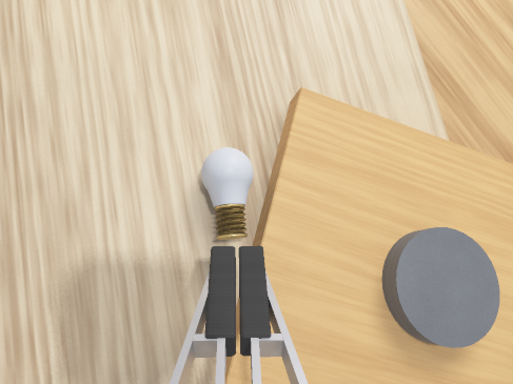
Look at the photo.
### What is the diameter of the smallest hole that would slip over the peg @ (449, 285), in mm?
43 mm

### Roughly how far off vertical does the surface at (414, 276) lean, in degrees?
90°

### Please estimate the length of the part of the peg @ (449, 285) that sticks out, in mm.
9 mm

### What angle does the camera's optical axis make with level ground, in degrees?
71°

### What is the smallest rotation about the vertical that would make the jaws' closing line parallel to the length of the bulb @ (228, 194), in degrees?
86°

